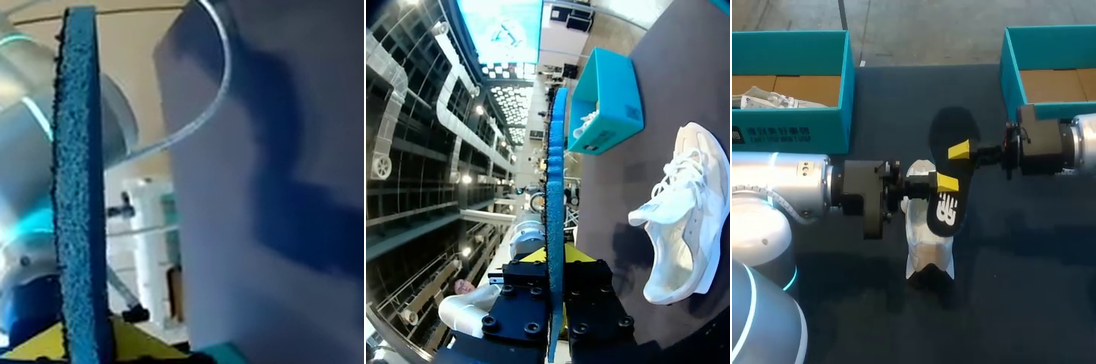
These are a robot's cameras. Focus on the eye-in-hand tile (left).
What is the depth value of the spot at column 222, row 42? (Unit: cm) Round it. Write numbers in words. -> fifty-seven centimetres
What is the depth value of the spot at column 218, row 39? (Unit: cm) Round it. Write numbers in words. -> fifty-seven centimetres
What is the depth value of the spot at column 167, row 72? (Unit: cm) Round it. Write numbers in words. -> eighty-seven centimetres
What is the depth value of the spot at column 284, row 134? (Unit: cm) Round it. Write numbers in words. -> forty-six centimetres
What is the depth value of the spot at column 182, row 42? (Unit: cm) Round it. Write numbers in words. -> seventy-three centimetres
What is the depth value of the spot at column 332, row 98? (Unit: cm) Round it. Write numbers in words. -> thirty-six centimetres
Let me know the depth of the spot at column 41, row 207. (Unit: cm) Round it. Write numbers in words. -> thirty-three centimetres
Give an estimate of the distance between the spot at column 182, row 42 and the spot at column 41, row 207. (Unit: cm) Round it. Write numbers in words. -> fifty-one centimetres
